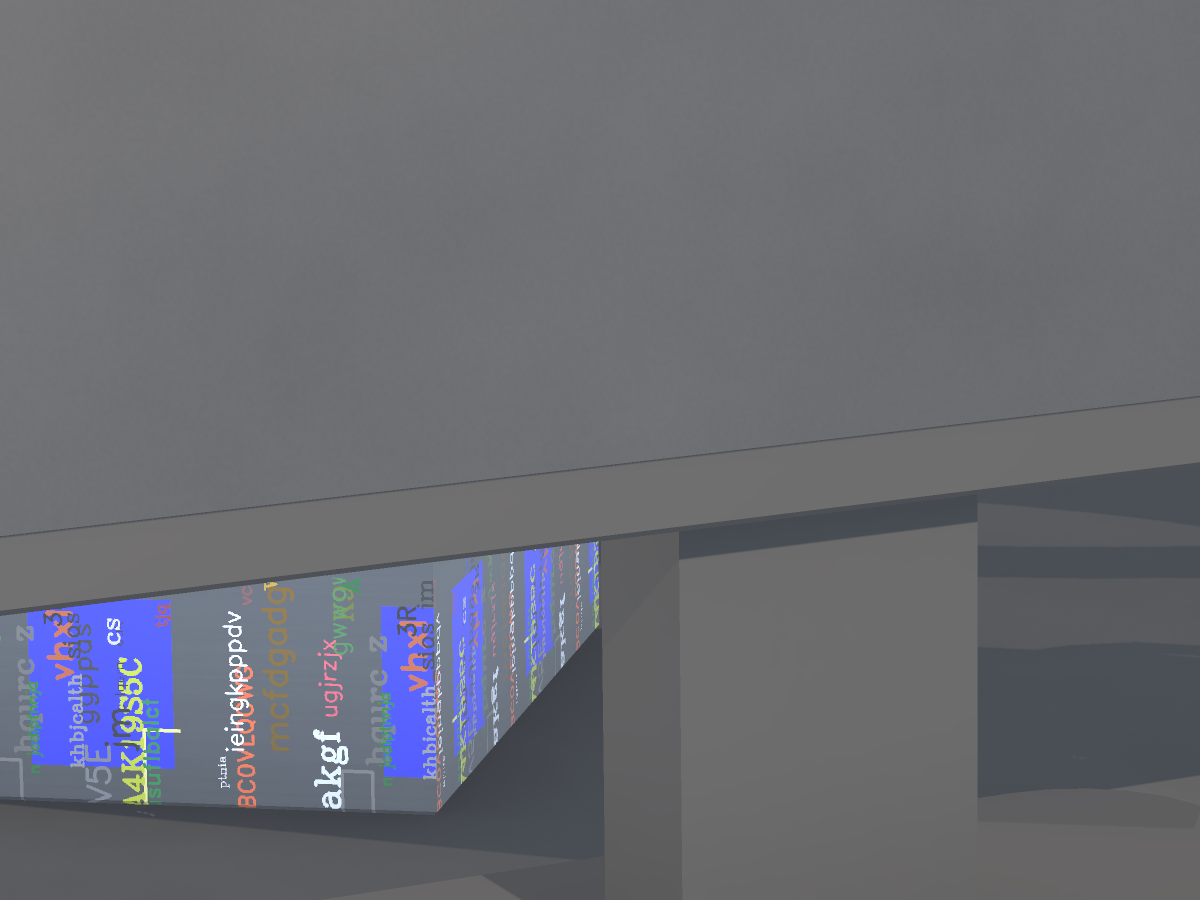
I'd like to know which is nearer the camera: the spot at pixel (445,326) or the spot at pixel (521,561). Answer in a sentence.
Between the spot at pixel (521,561) and the spot at pixel (445,326), the nearer to the camera turns out to be the spot at pixel (445,326).
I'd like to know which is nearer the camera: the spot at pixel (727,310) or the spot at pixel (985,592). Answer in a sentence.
Between the spot at pixel (985,592) and the spot at pixel (727,310), the nearer to the camera turns out to be the spot at pixel (727,310).
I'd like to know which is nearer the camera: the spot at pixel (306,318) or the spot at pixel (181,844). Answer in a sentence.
Between the spot at pixel (181,844) and the spot at pixel (306,318), the nearer to the camera turns out to be the spot at pixel (306,318).
